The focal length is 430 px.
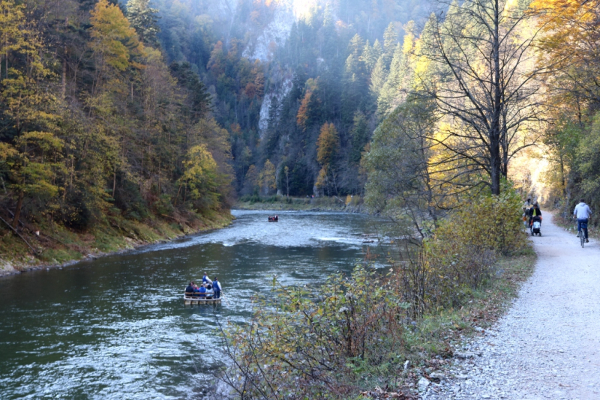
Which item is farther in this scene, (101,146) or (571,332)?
(101,146)

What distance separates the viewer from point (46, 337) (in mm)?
12625

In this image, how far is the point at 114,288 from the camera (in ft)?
62.0

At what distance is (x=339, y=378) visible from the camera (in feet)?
17.4

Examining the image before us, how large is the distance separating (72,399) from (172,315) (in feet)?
20.6

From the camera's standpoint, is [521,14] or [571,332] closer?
[571,332]

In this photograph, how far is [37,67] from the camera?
23.7 m

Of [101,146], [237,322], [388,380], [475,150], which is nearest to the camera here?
[388,380]

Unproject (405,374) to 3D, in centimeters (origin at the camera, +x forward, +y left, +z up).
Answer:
(493, -122, -203)

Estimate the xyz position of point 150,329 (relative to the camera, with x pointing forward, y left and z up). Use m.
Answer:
(13.66, 4.79, -4.17)

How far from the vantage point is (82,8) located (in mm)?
42156

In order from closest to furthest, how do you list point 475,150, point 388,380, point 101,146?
1. point 388,380
2. point 475,150
3. point 101,146

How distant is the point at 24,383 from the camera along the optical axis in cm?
977

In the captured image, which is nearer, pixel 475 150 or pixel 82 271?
pixel 475 150

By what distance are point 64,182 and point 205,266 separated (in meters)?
10.4

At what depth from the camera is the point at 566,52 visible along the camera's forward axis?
615 inches

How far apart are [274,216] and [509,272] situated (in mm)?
50290

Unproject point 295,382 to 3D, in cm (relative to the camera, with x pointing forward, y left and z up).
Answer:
(560, 6, -240)

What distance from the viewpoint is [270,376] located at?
20.9ft

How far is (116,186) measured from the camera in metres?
35.5

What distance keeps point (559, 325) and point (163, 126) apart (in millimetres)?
44356

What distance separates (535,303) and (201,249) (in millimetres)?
26472

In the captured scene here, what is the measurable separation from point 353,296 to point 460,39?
35.2ft
